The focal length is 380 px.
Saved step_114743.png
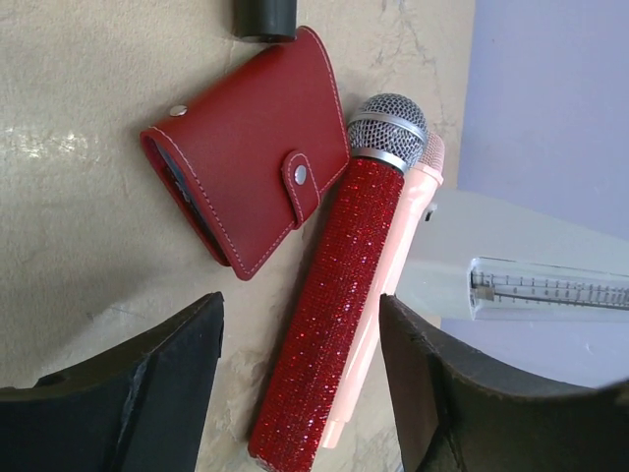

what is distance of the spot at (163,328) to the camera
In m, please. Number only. 0.105
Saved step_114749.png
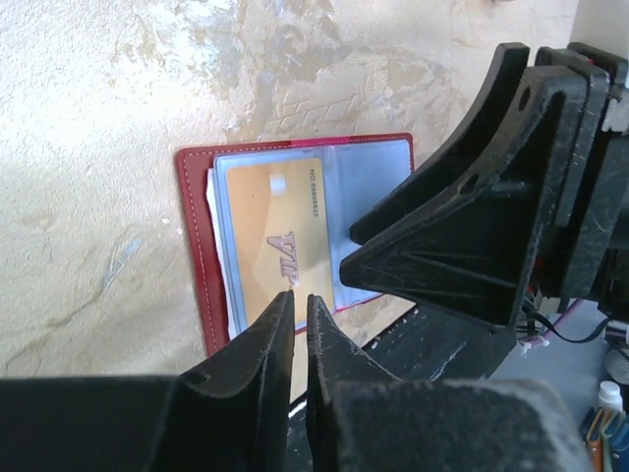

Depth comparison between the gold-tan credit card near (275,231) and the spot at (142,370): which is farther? gold-tan credit card near (275,231)
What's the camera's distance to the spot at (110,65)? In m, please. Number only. 0.145
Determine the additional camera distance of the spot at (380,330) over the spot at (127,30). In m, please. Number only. 0.121
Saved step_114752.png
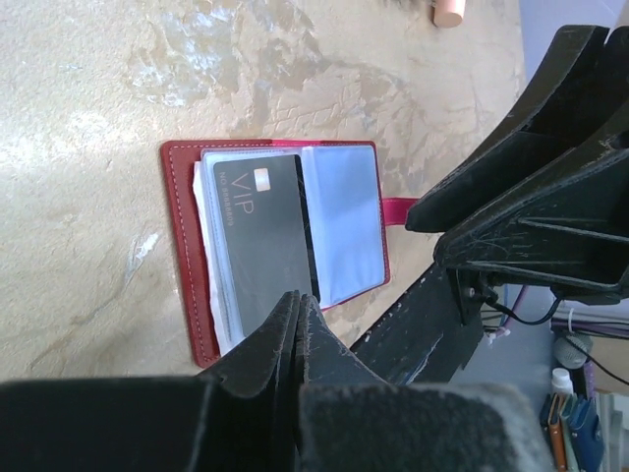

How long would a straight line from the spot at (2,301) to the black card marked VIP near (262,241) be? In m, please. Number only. 0.102
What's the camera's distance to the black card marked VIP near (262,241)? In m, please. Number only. 0.190
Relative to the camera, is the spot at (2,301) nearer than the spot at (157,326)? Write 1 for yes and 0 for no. 1
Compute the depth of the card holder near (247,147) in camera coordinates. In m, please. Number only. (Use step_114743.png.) 0.160
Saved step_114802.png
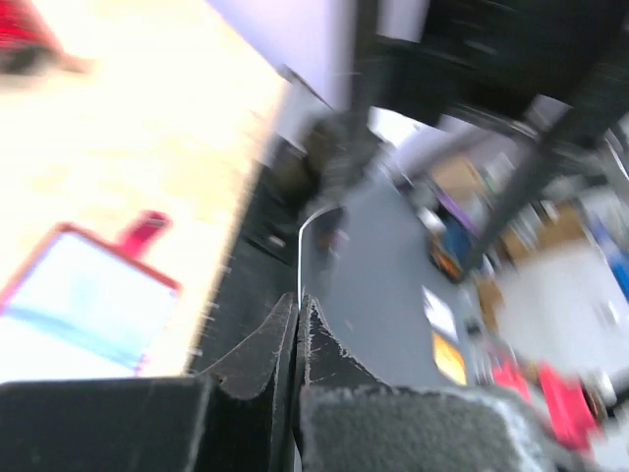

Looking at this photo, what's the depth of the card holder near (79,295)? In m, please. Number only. 0.277
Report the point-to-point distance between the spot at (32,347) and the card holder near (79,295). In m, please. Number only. 0.045
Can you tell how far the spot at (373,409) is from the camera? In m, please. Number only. 0.032
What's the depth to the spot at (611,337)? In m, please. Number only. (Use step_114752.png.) 0.653
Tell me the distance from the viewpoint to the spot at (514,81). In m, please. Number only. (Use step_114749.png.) 0.165
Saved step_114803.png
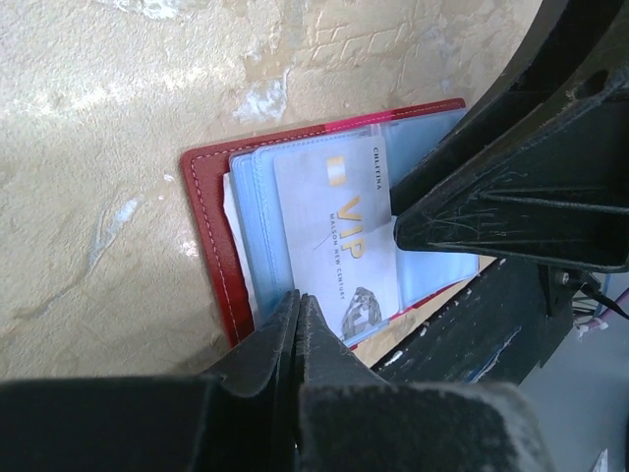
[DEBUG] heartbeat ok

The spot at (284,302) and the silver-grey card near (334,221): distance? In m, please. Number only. 0.041
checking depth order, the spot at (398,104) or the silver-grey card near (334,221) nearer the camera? silver-grey card near (334,221)
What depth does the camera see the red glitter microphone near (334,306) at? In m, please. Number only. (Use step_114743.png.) 0.217
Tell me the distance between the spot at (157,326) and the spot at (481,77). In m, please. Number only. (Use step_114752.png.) 0.435
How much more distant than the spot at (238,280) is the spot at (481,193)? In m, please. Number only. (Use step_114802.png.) 0.479
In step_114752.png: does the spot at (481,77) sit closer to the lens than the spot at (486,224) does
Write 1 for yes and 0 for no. 0
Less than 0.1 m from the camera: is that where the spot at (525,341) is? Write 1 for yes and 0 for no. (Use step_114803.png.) 0
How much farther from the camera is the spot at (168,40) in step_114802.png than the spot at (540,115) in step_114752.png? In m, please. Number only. 0.301
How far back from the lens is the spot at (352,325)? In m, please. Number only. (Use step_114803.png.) 0.170
